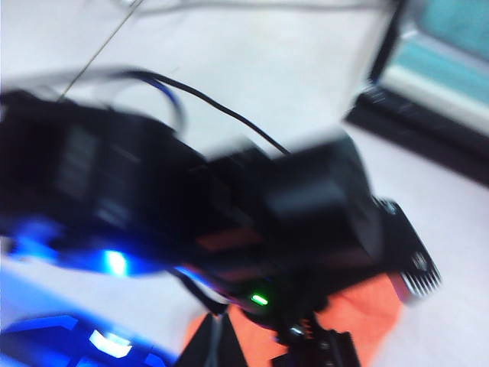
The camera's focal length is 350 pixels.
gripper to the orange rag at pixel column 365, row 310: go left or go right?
right
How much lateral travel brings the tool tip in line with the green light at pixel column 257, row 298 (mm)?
right by 12
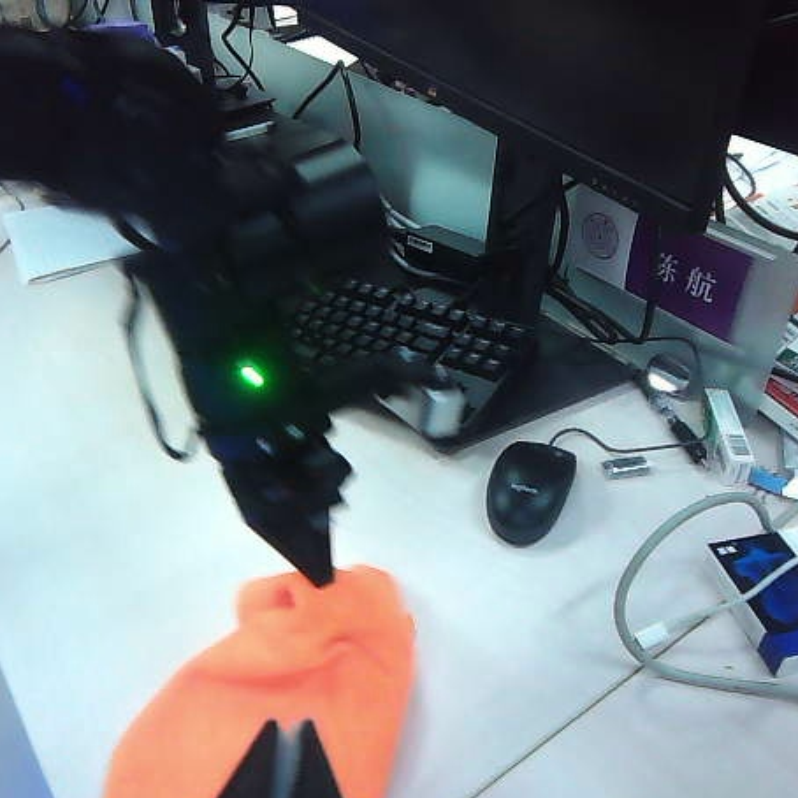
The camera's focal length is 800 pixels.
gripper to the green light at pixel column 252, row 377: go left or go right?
left
